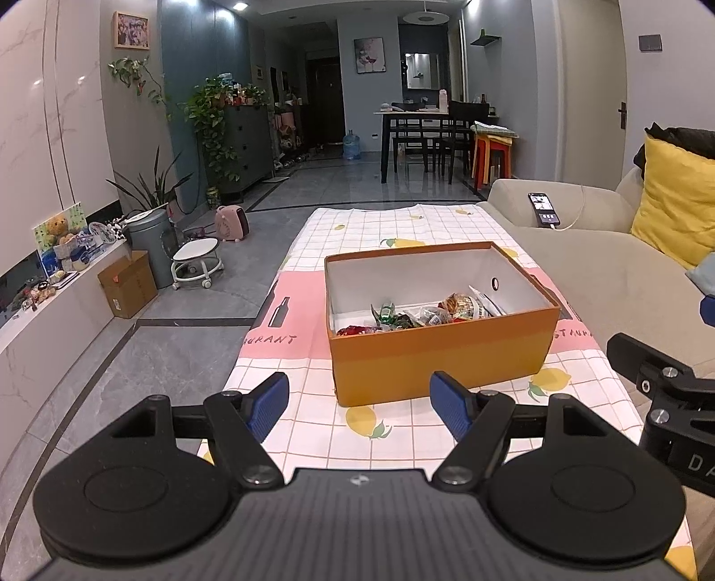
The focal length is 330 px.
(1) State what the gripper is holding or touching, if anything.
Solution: The gripper is not holding anything.
(2) The pink-and-white checked cloth at pixel (402,233) or the small wheeled stool at pixel (197,264): which one is nearer the camera?
Solution: The pink-and-white checked cloth.
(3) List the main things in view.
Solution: Open box, tablecloth, sofa, cushions, phone, stool, backpack, plants, dining table
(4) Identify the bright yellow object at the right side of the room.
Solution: It is a cushion resting on the sofa.
